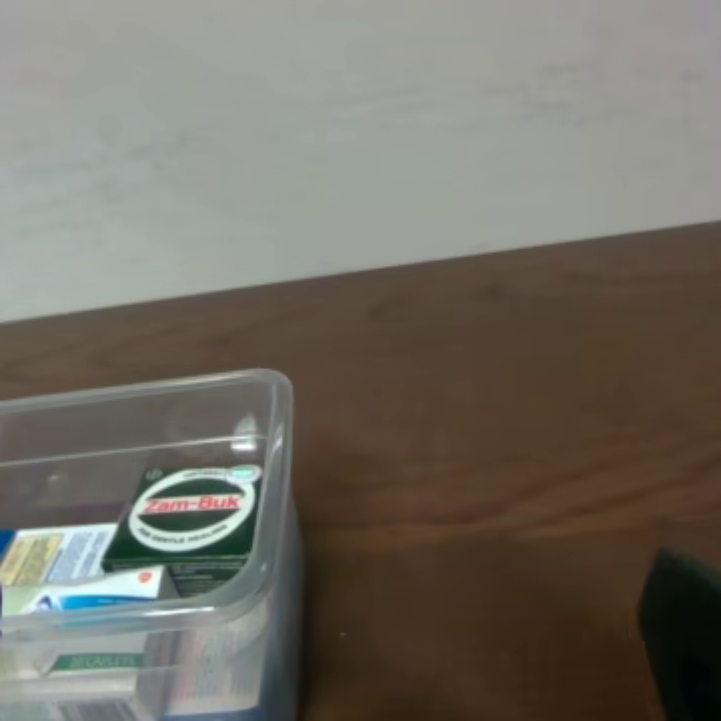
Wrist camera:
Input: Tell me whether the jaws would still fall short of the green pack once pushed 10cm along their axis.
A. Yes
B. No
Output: A
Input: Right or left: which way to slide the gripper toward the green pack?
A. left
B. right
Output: A
